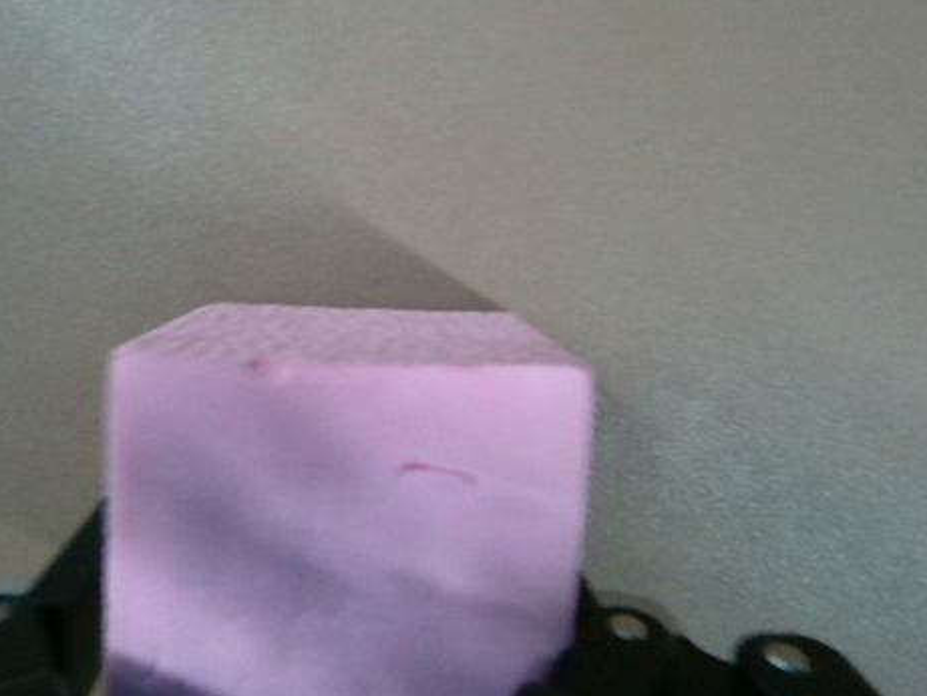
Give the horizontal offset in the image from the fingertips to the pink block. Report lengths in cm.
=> 0.7 cm to the right or so.
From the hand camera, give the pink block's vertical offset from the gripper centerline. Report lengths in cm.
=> Shift 3.8 cm up to line up.
